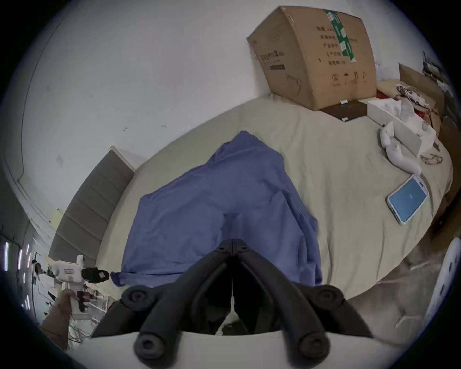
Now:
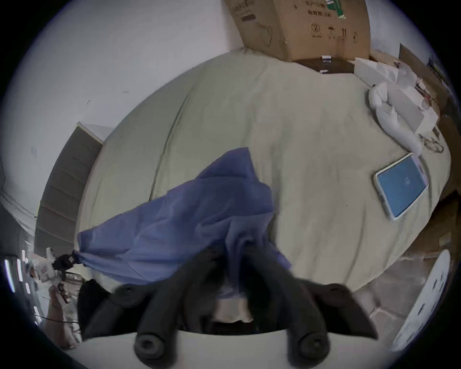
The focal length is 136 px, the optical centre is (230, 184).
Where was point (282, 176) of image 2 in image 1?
[330, 207]
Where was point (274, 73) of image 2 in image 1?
[307, 123]
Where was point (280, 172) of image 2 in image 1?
[328, 205]
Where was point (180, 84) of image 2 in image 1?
[220, 127]
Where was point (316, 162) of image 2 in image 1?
[349, 196]
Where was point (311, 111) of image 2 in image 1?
[341, 158]
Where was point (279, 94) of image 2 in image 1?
[316, 144]
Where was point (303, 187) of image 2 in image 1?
[343, 213]
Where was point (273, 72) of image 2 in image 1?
[305, 122]
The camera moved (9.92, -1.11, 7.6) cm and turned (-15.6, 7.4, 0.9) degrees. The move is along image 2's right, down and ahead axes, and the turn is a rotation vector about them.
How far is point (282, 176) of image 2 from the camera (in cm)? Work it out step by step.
Match in image 1: (330, 207)
Lens distortion: too large to triangulate
Estimated depth: about 17.5 cm
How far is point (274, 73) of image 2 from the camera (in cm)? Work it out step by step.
Match in image 1: (307, 123)
Lens distortion: too large to triangulate
Estimated depth: about 30.6 cm
